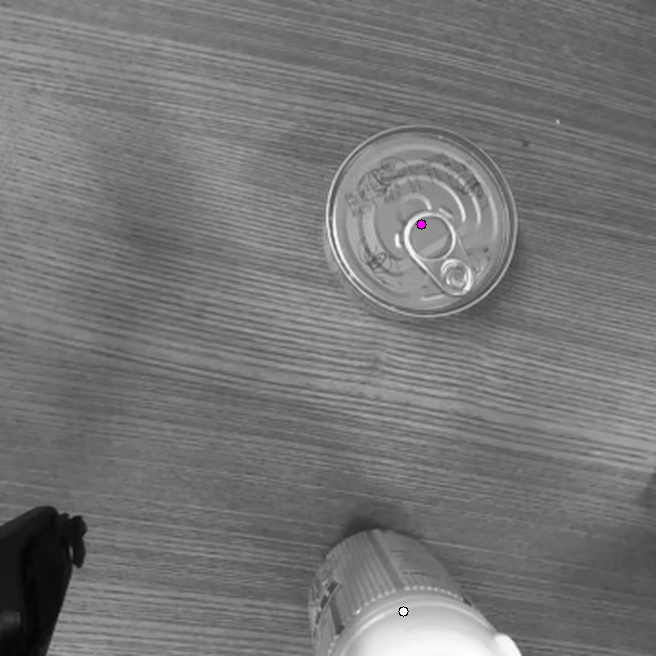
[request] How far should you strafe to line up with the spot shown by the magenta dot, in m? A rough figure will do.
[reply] I need to move sideways to line up with the spot shown by the magenta dot, and the move is 0.02 metres to the right.
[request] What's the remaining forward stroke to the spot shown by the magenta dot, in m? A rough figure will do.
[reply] Along the tool axis, the spot shown by the magenta dot sits beyond the tool tip by 0.15 metres.
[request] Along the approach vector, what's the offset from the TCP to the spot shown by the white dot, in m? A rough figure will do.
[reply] The forward distance from the fingertips along the tool axis to the spot shown by the white dot is 0.05 metres.
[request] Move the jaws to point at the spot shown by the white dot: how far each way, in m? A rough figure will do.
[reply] The sideways and vertical offset from the gripper's axis to the spot shown by the white dot is 0.01 metres to the right and 0.08 metres down.
